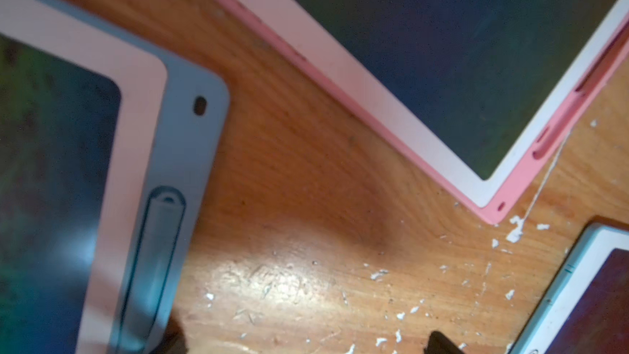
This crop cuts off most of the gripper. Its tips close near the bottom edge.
Getting the TCP in line with the seated stylus near (157,268) takes 4.8 centimeters left and 3.5 centimeters up.
